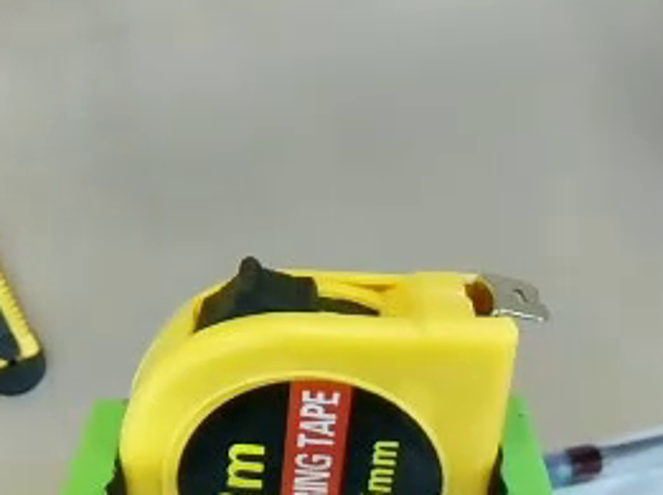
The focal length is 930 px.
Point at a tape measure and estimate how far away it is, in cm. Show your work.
Position in the image: (313, 415)
Opposite edges: (123, 430), (496, 453)
Size in the image = sqrt((496 - 123)^2 + (453 - 430)^2) = 374 px
True size ≈ 4.9 cm
Distance = focal length * true size / size in the image = 930 * 4.9 / 374 = 12.2 cm
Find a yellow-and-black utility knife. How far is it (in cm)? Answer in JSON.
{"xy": [8, 349], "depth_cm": 45.5}
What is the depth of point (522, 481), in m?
0.113
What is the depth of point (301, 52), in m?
0.440
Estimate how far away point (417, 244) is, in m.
0.460
